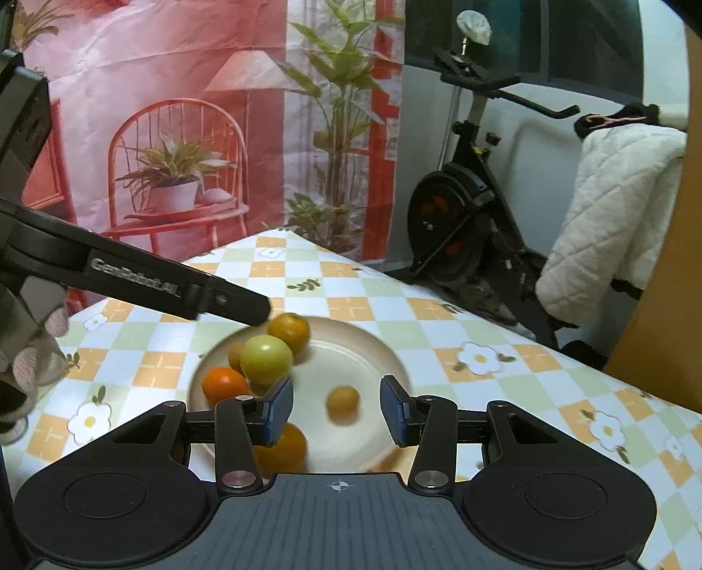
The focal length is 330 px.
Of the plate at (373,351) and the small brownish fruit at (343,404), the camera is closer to the small brownish fruit.
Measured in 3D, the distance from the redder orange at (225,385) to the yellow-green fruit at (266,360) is 4 cm.
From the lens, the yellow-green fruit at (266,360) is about 28 cm away.
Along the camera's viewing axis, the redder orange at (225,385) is 26 cm out.
